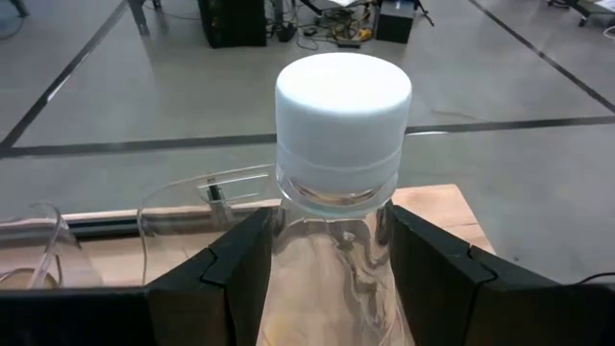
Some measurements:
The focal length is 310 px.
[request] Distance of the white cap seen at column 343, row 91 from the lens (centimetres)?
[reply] 7.7
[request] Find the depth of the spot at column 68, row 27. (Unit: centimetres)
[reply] 263.0
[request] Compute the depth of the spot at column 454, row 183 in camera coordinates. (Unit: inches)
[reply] 63.1
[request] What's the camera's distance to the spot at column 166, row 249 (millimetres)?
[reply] 358
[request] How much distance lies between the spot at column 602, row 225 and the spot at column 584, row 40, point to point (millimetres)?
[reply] 2269
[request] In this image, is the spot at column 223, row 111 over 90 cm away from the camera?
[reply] Yep.
